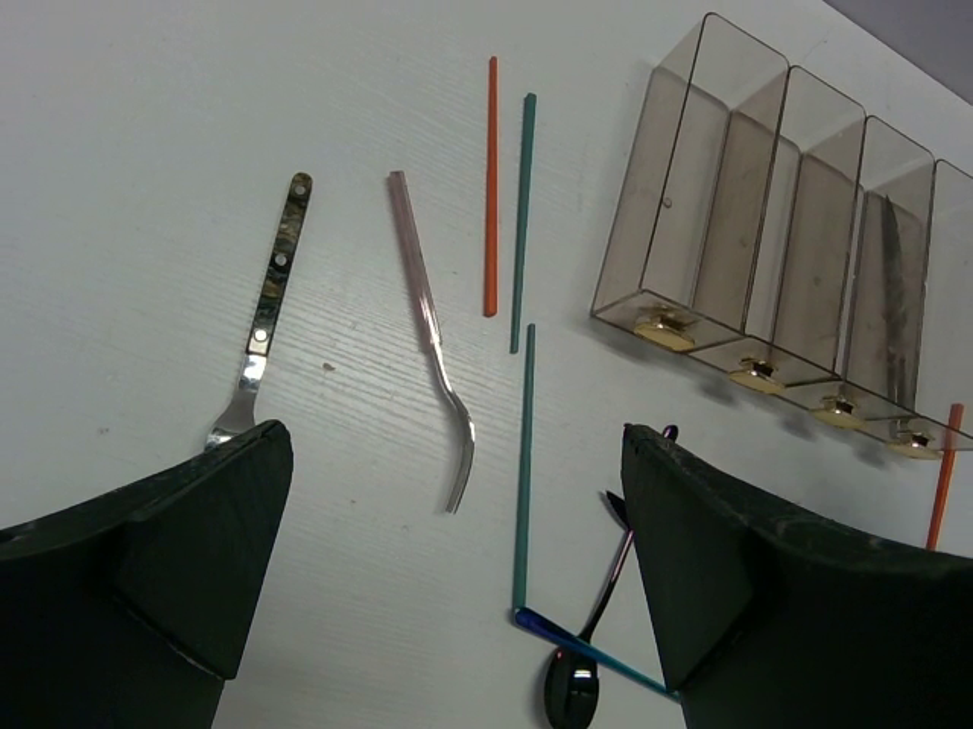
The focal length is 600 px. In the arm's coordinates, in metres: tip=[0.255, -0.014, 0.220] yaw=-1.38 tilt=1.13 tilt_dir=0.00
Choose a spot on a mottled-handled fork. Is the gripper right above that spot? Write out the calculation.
Mottled-handled fork: pixel (234, 410)
Spot straight below the gripper: (333, 468)
Offset right in the picture ≈ -0.055 m
Offset up in the picture ≈ 0.030 m
Picture right, in the arm's axes = (cos(yaw), sin(yaw)) = (cos(-1.38), sin(-1.38)) = (0.190, -0.982)
Picture up, in the arm's axes = (-sin(yaw), cos(yaw)) = (0.982, 0.190)
Move = offset right * picture right + offset up * picture up = -0.055 * (0.190, -0.982) + 0.030 * (0.982, 0.190) = (0.019, 0.060) m
New position = tip + move = (0.255, -0.014) + (0.019, 0.060) = (0.274, 0.046) m
Distance to move = sqrt(0.019^2 + 0.060^2) = 0.063 m
Lined up (within 0.02 m)? 0.063 >= 0.02, so no
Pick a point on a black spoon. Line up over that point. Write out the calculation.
Black spoon: pixel (572, 672)
Spot straight below the gripper: (333, 468)
Offset right in the picture ≈ 0.144 m
Offset up in the picture ≈ -0.118 m
Picture right, in the arm's axes = (cos(yaw), sin(yaw)) = (cos(-1.38), sin(-1.38)) = (0.190, -0.982)
Picture up, in the arm's axes = (-sin(yaw), cos(yaw)) = (0.982, 0.190)
Move = offset right * picture right + offset up * picture up = 0.144 * (0.190, -0.982) + (-0.118) * (0.982, 0.190) = (-0.089, -0.164) m
New position = tip + move = (0.255, -0.014) + (-0.089, -0.164) = (0.166, -0.178) m
Distance to move = sqrt((-0.089)^2 + (-0.164)^2) = 0.187 m
Lined up already (within 0.02 m)? 0.187 >= 0.02, so no
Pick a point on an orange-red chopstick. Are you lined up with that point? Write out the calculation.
Orange-red chopstick: pixel (491, 274)
Spot straight below the gripper: (333, 468)
Offset right in the picture ≈ 0.094 m
Offset up in the picture ≈ 0.128 m
Picture right, in the arm's axes = (cos(yaw), sin(yaw)) = (cos(-1.38), sin(-1.38)) = (0.190, -0.982)
Picture up, in the arm's axes = (-sin(yaw), cos(yaw)) = (0.982, 0.190)
Move = offset right * picture right + offset up * picture up = 0.094 * (0.190, -0.982) + 0.128 * (0.982, 0.190) = (0.144, -0.068) m
New position = tip + move = (0.255, -0.014) + (0.144, -0.068) = (0.399, -0.082) m
Distance to move = sqrt(0.144^2 + (-0.068)^2) = 0.159 m
Lined up (within 0.02 m)? 0.159 >= 0.02, so no
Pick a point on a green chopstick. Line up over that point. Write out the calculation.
Green chopstick: pixel (532, 97)
Spot straight below the gripper: (333, 468)
Offset right in the picture ≈ 0.123 m
Offset up in the picture ≈ 0.263 m
Picture right, in the arm's axes = (cos(yaw), sin(yaw)) = (cos(-1.38), sin(-1.38)) = (0.190, -0.982)
Picture up, in the arm's axes = (-sin(yaw), cos(yaw)) = (0.982, 0.190)
Move = offset right * picture right + offset up * picture up = 0.123 * (0.190, -0.982) + 0.263 * (0.982, 0.190) = (0.282, -0.071) m
New position = tip + move = (0.255, -0.014) + (0.282, -0.071) = (0.537, -0.085) m
Distance to move = sqrt(0.282^2 + (-0.071)^2) = 0.291 m
Lined up already (within 0.02 m)? 0.291 >= 0.02, so no
